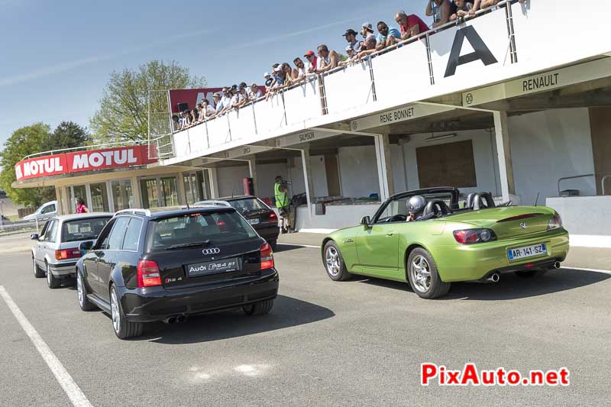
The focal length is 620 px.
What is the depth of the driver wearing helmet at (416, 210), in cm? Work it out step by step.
Edges: (414, 195), (414, 220)
Actual size ≈ 35.1 cm
Apparent size = 220 − 195 = 25 px
Distance from the camera = focal length × actual size / apparent size = 620 × 35.1 / 25 = 870.5 cm
